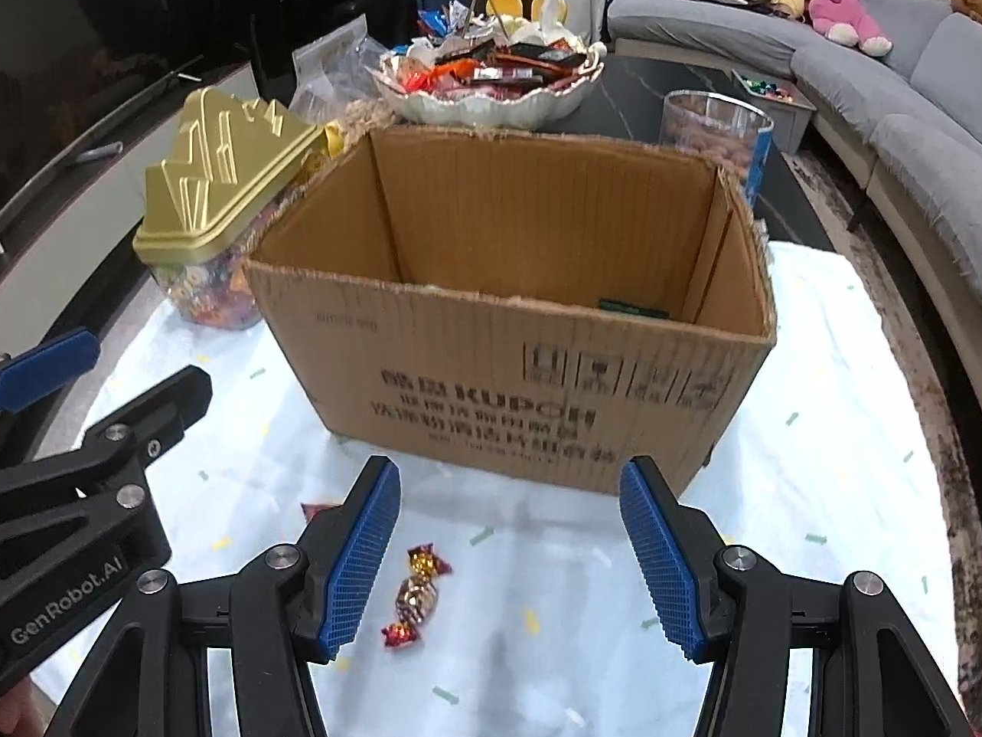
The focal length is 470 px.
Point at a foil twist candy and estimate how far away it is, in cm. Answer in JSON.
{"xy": [415, 597], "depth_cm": 21.9}
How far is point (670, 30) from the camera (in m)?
1.442
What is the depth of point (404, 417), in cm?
24.9
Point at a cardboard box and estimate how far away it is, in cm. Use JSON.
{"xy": [504, 334], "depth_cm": 17.6}
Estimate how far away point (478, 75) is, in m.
0.459
